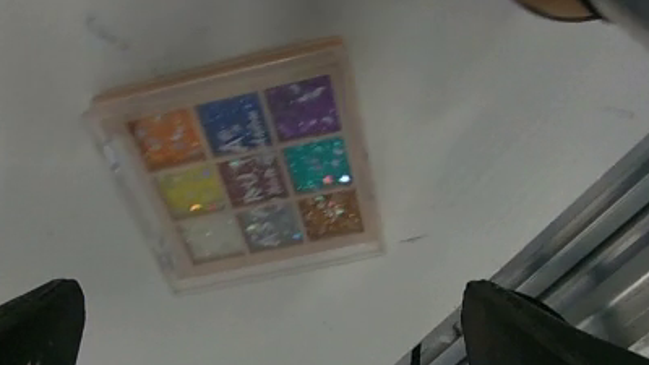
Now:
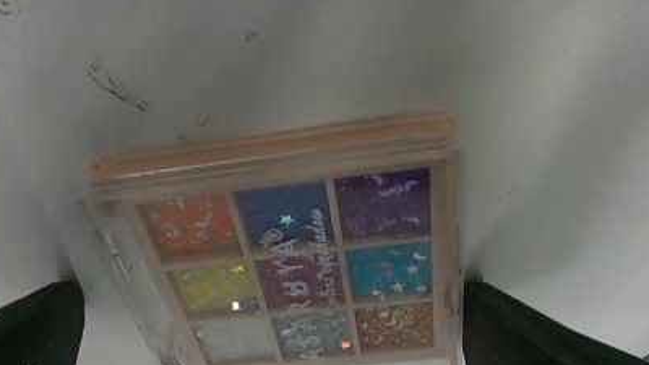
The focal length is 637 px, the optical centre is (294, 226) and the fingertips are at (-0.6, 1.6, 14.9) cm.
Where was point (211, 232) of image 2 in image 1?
[183, 143]
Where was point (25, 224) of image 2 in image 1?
[45, 147]
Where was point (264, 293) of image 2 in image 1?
[228, 192]
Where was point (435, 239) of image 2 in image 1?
[345, 134]
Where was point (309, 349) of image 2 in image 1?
[268, 241]
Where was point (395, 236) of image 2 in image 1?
[316, 133]
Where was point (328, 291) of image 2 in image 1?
[275, 187]
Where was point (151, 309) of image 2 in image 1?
[145, 213]
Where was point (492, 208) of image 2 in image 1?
[381, 105]
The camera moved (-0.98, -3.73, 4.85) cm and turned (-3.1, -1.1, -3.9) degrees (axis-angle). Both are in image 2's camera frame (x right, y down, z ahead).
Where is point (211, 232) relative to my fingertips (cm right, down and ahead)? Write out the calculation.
Same point in image 1: (183, 143)
Lens distortion: small
With the camera's turn undone = (183, 143) rotated by (3.1, 1.1, 3.9) degrees = (202, 101)
Disparity in y = 101 - 232 = -131 px
Pixels from centre = 101 - 226 = -125 px
Depth = (focal length * move down - pixels from centre * move ahead) / disparity = (637 * (-3.73) - (-125) * 4.85) / (-131) = (-2376.01 - (-606.25)) / (-131) = -1769.76 / (-131) = 13.5 cm
Right of the camera = (x - centre x) * depth / focal length = (211 - 294) * 13.5 / 637 = -1.8 cm
Down from the camera = (y - centre y) * depth / focal length = (232 - 226) * 13.5 / 637 = 0.1 cm
Offset = (right, down, depth) - fingertips = (-1.8, 0.1, 13.5) - (-0.6, 1.6, 14.9) = (-1.2, -1.5, -1.4) cm
Is that point where the fingertips would close? no
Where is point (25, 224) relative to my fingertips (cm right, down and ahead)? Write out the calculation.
Same point in image 1: (45, 147)
Lens distortion: small
With the camera's turn undone = (45, 147) rotated by (3.1, 1.1, 3.9) degrees = (64, 96)
Disparity in y = 96 - 224 = -128 px
Pixels from centre = 96 - 226 = -130 px
Depth = (focal length * move down - pixels from centre * move ahead) / disparity = (637 * (-3.73) - (-130) * 4.85) / (-128) = (-2376.01 - (-630.5)) / (-128) = -1745.51 / (-128) = 13.6 cm
Right of the camera = (x - centre x) * depth / focal length = (25 - 294) * 13.6 / 637 = -5.7 cm
Down from the camera = (y - centre y) * depth / focal length = (224 - 226) * 13.6 / 637 = 0.0 cm
Offset = (right, down, depth) - fingertips = (-5.7, 0.0, 13.6) - (-0.6, 1.6, 14.9) = (-5.1, -1.6, -1.3) cm
Is that point where the fingertips would close? no
